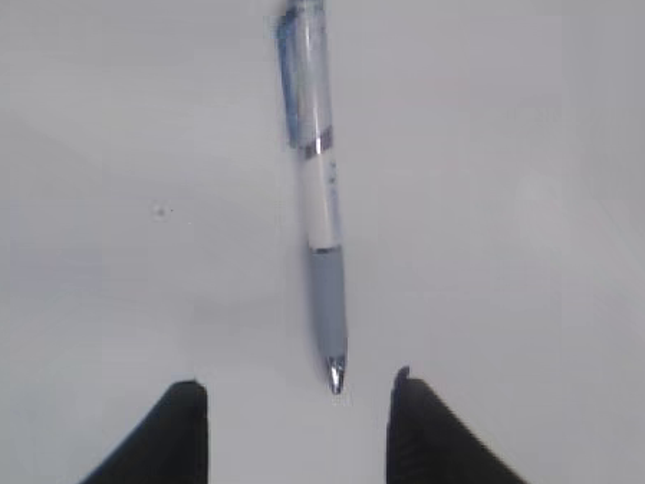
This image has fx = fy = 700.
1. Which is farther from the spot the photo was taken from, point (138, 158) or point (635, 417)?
point (635, 417)
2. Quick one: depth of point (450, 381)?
272 mm
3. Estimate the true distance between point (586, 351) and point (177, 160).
173 mm
